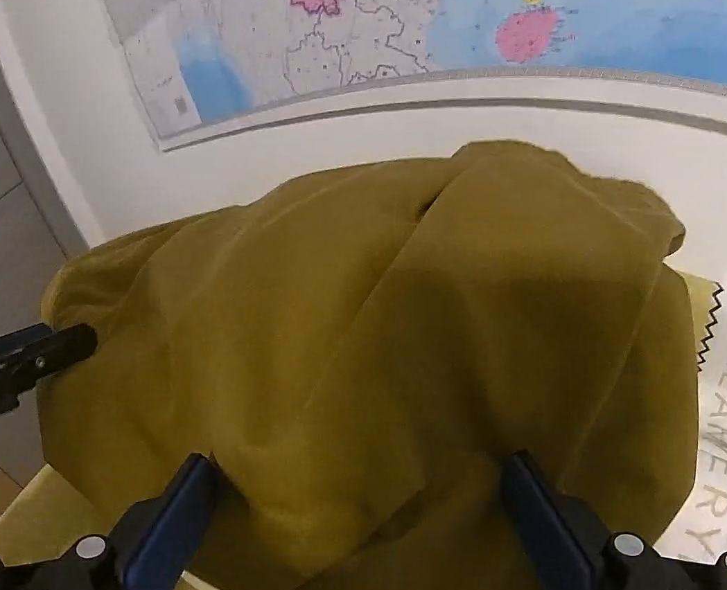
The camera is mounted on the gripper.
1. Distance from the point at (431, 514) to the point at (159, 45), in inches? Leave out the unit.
20.1
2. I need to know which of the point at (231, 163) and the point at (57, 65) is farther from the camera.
point at (57, 65)
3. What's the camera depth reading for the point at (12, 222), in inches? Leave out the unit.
35.9
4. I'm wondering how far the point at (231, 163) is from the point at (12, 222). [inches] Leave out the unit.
38.0
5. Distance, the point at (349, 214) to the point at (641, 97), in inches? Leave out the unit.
6.5
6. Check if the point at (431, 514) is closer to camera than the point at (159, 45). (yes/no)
Yes
